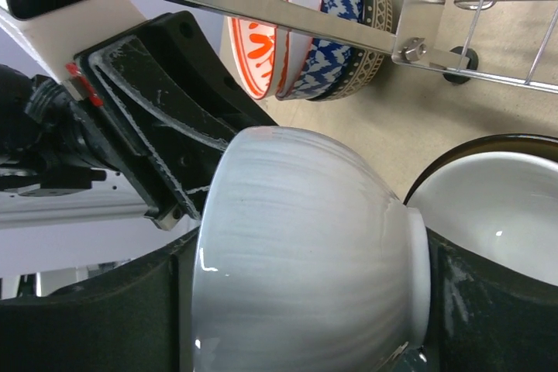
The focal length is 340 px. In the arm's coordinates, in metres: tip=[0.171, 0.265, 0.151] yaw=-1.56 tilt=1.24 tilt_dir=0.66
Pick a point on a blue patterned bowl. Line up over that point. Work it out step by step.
Blue patterned bowl: at (328, 56)
Spot straight below the gripper: (492, 210)
Error right in the image ≈ -0.061 m
Error up in the image ≈ 0.102 m
Image right, in the arm's axes = (cos(yaw), sin(yaw)) = (cos(-1.56), sin(-1.56)) = (0.011, -1.000)
Image up, in the arm's axes = (-sin(yaw), cos(yaw)) = (1.000, 0.011)
Move = error right * image right + error up * image up = -0.061 * (0.011, -1.000) + 0.102 * (1.000, 0.011) = (0.101, 0.062) m
Goal = tip + move = (0.171, 0.265) + (0.101, 0.062) = (0.272, 0.327) m
Length of the move = sqrt(0.101^2 + 0.062^2) = 0.119 m
Lined up already (within 0.02 m)? 0.119 >= 0.02, so no
